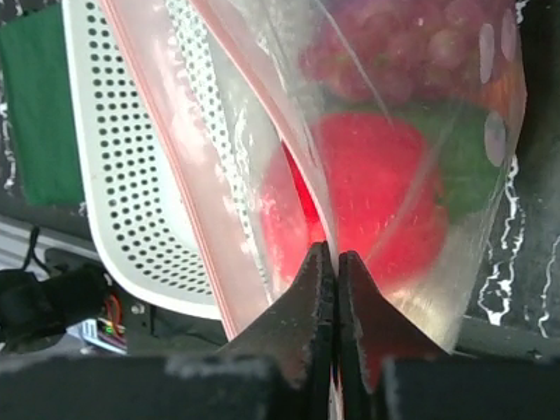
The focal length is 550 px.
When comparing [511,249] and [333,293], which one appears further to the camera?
[511,249]

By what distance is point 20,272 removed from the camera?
2.029 feet

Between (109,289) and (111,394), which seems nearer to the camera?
(111,394)

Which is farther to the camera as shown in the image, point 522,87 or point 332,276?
point 522,87

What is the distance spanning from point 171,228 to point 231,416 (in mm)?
570

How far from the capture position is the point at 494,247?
40.7 cm

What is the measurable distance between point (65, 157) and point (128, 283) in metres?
0.219

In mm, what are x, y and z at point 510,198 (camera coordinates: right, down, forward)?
(171, -9, 391)

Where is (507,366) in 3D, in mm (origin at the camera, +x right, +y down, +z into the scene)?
(14, 10, 33)

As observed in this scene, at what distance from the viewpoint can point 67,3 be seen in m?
0.504

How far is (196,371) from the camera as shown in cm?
3.5

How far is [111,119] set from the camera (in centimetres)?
54.7

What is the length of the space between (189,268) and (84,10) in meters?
0.259

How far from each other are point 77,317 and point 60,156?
0.190 metres

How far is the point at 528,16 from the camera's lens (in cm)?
35.7

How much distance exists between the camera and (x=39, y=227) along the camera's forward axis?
77.7 centimetres

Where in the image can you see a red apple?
(359, 193)

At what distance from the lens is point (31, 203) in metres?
0.733
